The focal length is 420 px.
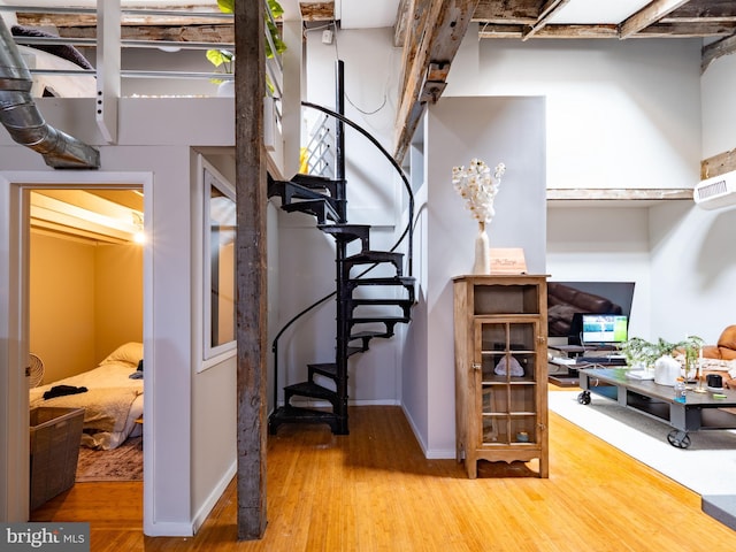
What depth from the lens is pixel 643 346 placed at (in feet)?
15.5

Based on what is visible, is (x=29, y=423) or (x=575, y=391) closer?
(x=29, y=423)

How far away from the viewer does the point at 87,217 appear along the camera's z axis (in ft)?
13.5

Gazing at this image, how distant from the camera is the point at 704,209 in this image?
18.6 ft

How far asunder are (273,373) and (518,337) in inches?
111

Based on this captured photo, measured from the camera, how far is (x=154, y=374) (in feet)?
7.68

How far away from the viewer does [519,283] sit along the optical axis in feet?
10.1

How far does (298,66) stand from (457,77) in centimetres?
228

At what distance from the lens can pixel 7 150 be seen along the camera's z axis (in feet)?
7.73

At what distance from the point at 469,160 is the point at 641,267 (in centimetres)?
463

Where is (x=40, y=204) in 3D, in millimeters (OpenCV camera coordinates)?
(-2766, -608, 3545)

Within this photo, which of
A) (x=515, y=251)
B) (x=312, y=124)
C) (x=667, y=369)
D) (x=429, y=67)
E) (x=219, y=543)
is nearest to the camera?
(x=219, y=543)

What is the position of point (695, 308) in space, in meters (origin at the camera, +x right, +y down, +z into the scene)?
(4.57, 0.46, 5.86)

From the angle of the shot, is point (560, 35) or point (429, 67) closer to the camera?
point (429, 67)

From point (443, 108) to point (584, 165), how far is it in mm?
3361

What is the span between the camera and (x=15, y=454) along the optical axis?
2.32 metres

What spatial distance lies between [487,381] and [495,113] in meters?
2.14

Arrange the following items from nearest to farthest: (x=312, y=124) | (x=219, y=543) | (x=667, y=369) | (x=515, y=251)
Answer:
1. (x=219, y=543)
2. (x=515, y=251)
3. (x=667, y=369)
4. (x=312, y=124)

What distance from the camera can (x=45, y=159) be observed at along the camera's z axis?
2.25 m

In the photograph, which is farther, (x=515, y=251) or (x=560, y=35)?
(x=560, y=35)

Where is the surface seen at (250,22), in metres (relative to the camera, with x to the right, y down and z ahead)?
(-0.65, -1.40, 2.32)

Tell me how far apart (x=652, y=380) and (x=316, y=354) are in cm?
357

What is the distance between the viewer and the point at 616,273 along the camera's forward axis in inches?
255
